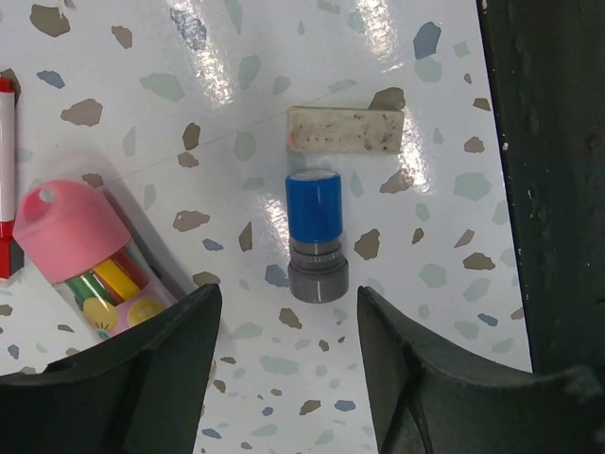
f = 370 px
[INFO] breadth of the blue cap (centimetres): 2.6
[INFO] the blue cap depth from viewpoint (centimetres): 17.6
